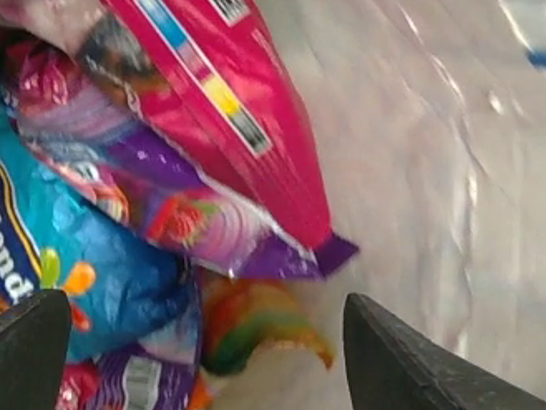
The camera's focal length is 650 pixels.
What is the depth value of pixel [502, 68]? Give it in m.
0.172 m

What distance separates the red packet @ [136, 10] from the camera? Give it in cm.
17.0 cm

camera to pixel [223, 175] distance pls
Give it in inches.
7.4 in

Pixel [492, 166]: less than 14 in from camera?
Yes

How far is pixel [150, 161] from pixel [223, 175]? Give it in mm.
39 mm

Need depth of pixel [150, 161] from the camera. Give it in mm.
217 mm

